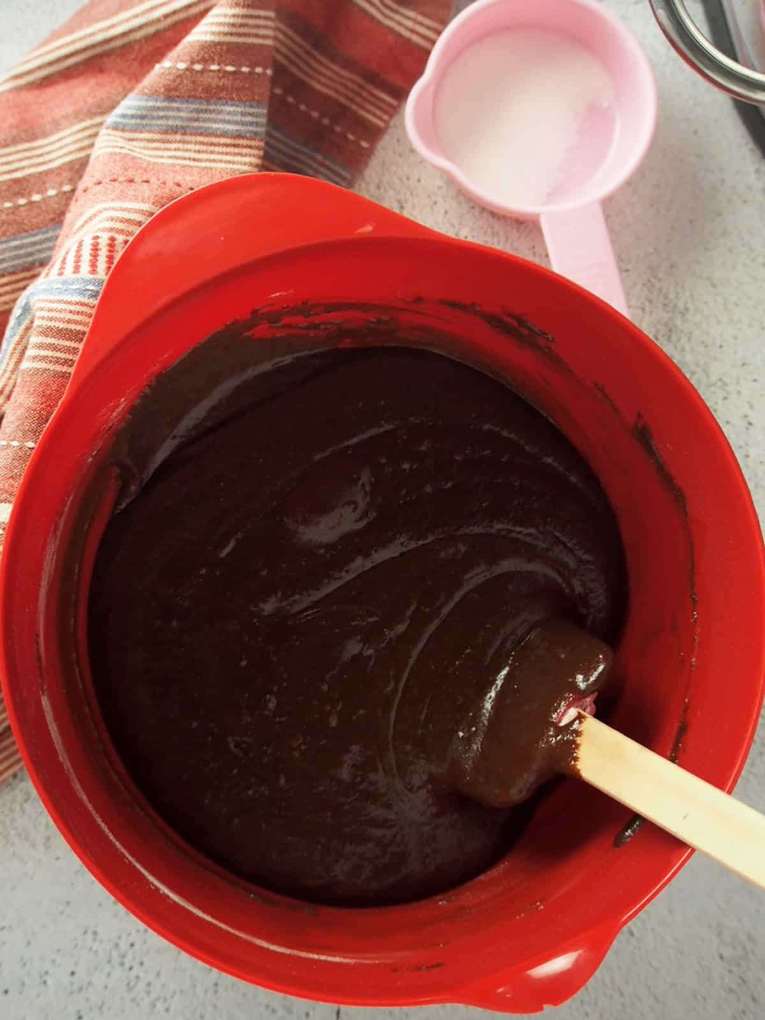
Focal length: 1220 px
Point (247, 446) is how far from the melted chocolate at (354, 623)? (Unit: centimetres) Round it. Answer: 6 cm
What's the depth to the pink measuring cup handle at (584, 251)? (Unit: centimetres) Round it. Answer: 40 cm
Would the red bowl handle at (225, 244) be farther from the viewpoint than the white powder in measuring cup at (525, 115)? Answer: no
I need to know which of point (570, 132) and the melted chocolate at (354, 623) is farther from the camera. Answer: point (570, 132)
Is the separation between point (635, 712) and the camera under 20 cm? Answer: no
